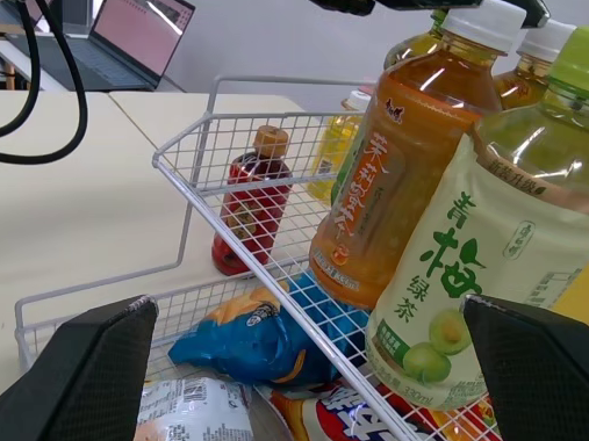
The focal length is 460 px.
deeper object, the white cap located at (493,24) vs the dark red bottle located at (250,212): dark red bottle
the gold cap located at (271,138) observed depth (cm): 40.6
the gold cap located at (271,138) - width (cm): 2.9
